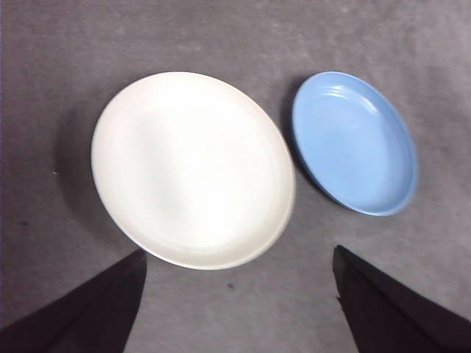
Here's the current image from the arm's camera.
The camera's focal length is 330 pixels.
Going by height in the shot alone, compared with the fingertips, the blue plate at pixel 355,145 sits higher.
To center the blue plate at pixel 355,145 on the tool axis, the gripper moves 15.7 centimeters to the right and 5.0 centimeters down.
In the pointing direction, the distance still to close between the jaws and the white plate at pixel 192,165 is 22.3 centimeters.
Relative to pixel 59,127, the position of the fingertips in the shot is lower.
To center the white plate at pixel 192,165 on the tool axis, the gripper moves 5.1 centimeters to the left and 3.9 centimeters down.
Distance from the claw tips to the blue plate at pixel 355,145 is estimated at 38.1 centimeters.
